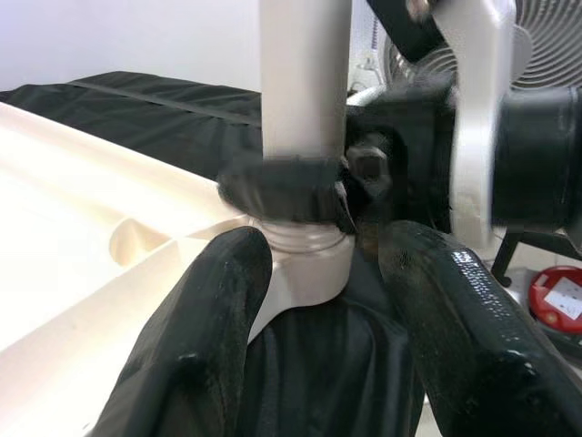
[request] Tell me how far into the scene pixel (306, 238) sits, measured from the camera. No need to be exact. Tell me briefly.
[reply] About 17 cm from the camera.
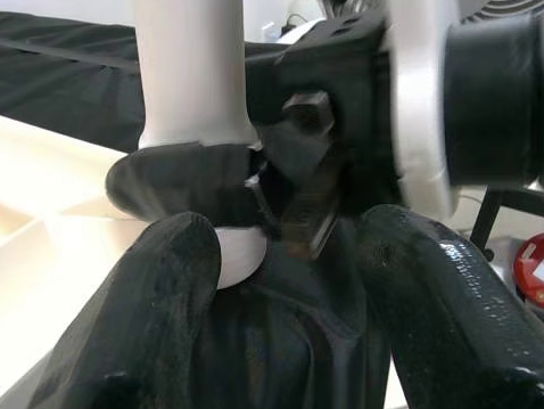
[request] Tell me how far into the scene pixel (400, 296) sits, measured from the camera. No need to be exact. Tell me briefly.
[reply] About 8 cm from the camera.
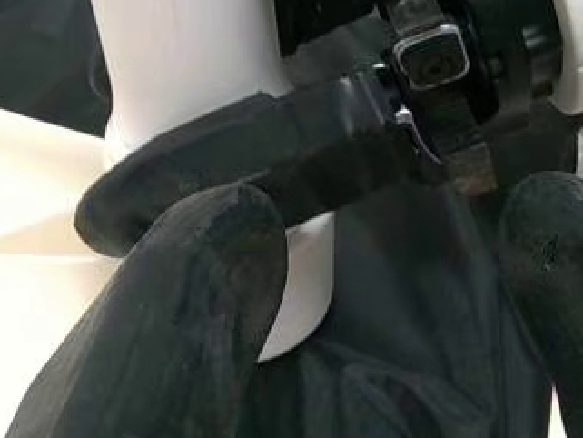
[request] Tell me how far into the scene pixel (204, 349) sits, measured from the camera. No need to be exact. Tell me briefly.
[reply] About 7 cm from the camera.
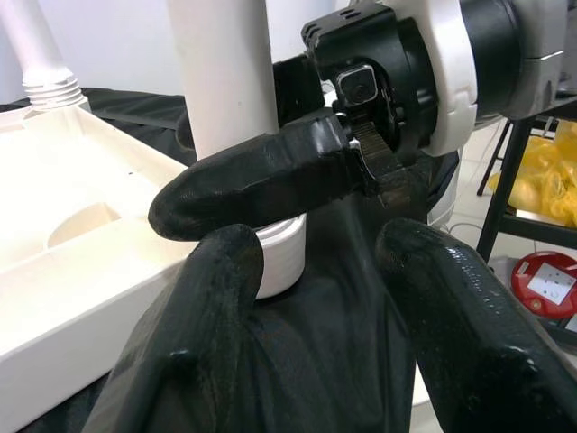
[request] Tell me how far into the scene pixel (242, 154) sits, measured from the camera. No need to be exact. Tell me briefly.
[reply] About 11 cm from the camera.
